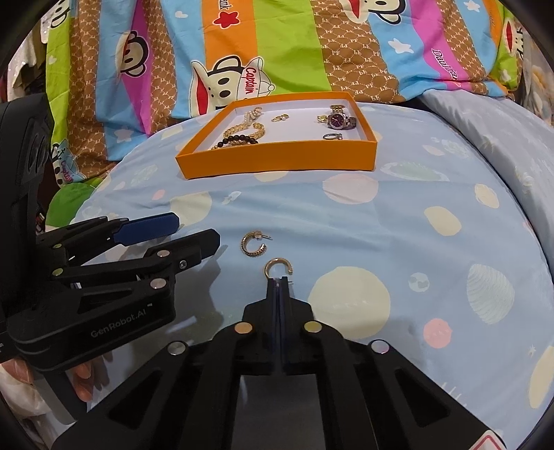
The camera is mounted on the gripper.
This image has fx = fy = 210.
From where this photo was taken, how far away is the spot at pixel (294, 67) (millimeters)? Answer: 377mm.
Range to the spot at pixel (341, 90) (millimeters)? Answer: 354mm.
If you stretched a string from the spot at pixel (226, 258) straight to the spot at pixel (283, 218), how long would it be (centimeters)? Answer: 5cm.
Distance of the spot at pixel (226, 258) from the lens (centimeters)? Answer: 15cm.
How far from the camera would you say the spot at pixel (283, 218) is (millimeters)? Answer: 164mm.
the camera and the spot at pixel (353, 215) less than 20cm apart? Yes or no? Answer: Yes.
